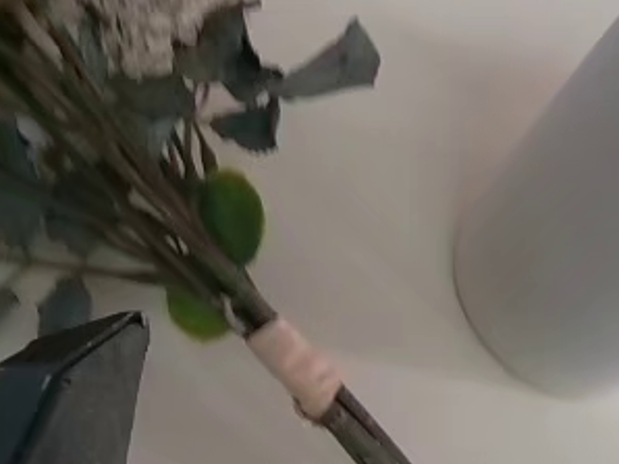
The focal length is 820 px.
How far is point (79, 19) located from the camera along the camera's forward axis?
198 millimetres

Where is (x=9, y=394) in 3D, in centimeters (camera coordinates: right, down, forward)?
(-2.7, 1.5, 7.4)

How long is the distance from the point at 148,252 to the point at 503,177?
101 mm

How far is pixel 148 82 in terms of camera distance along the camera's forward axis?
0.651 ft

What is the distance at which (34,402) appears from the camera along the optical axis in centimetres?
7.2

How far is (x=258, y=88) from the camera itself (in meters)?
0.208

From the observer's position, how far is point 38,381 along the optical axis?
7.6cm

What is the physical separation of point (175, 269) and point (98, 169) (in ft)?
0.102

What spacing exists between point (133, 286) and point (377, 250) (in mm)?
73

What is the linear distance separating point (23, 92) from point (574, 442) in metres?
0.176

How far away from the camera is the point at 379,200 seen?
257 mm

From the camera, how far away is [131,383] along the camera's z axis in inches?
3.84

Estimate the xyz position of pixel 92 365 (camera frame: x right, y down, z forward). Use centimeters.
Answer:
(-2.2, 1.4, 8.3)

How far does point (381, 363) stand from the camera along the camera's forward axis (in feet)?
0.761

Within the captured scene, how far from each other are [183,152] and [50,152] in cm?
3.2

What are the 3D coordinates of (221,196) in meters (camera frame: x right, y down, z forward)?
(-0.024, -0.009, 0.225)

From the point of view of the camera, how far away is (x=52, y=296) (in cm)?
21.9
